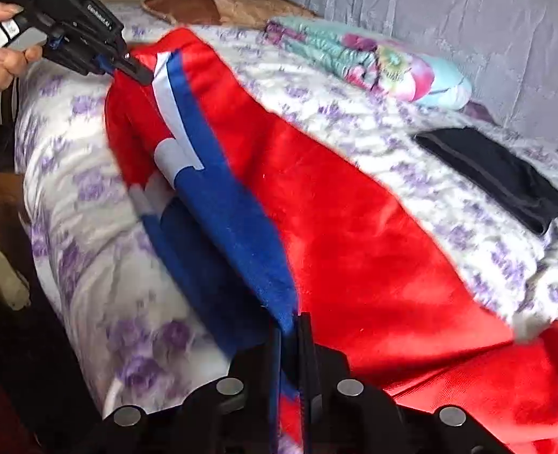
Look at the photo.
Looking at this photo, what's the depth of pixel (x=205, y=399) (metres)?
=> 0.070 metres
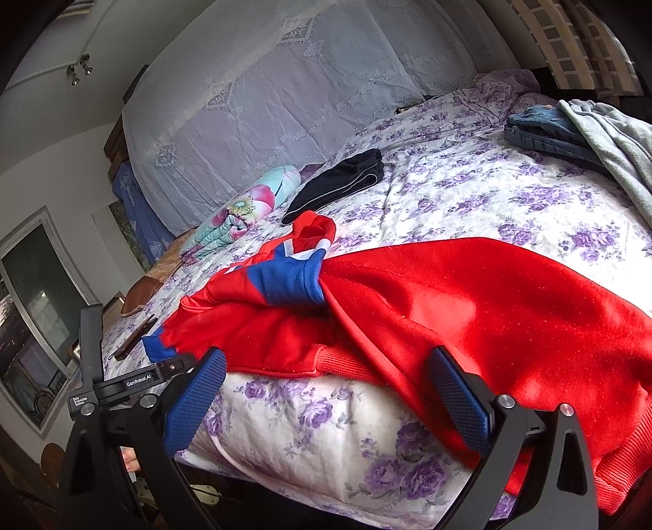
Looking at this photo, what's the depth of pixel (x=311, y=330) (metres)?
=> 0.184 metres
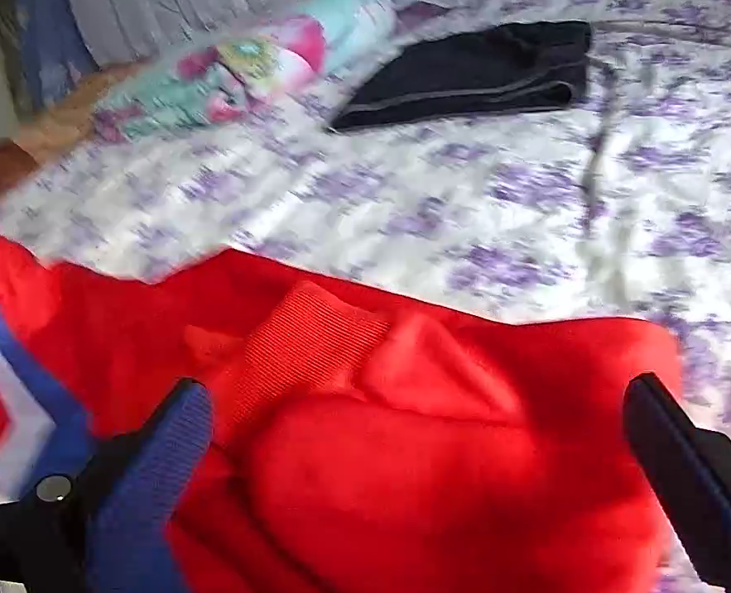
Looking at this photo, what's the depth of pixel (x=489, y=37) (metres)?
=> 0.524 metres
